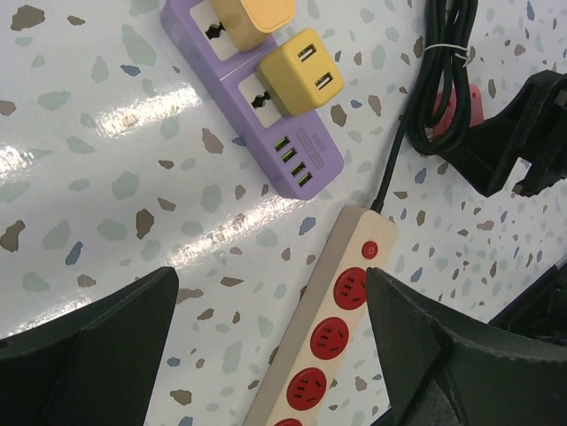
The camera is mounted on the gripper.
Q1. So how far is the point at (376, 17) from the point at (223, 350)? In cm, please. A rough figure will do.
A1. 31 cm

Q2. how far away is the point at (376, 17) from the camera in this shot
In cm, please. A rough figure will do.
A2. 30 cm

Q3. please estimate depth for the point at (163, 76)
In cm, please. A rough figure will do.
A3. 23 cm

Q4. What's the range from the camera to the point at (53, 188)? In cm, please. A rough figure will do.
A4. 21 cm

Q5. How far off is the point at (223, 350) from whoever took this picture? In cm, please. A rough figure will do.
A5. 28 cm

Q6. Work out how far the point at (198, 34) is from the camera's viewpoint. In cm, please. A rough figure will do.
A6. 21 cm

